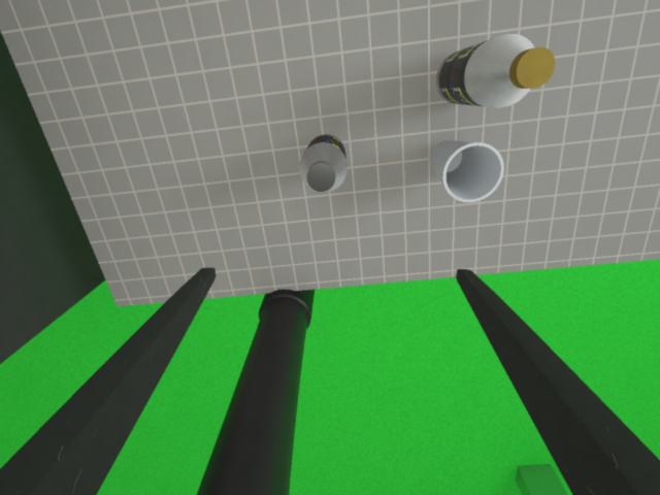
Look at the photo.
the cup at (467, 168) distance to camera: 0.47m
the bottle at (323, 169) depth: 0.36m
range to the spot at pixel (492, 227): 0.54m
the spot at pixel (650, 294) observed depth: 1.49m
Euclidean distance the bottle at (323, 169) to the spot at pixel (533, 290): 1.46m
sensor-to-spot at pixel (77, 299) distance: 0.67m
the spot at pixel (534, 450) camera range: 1.90m
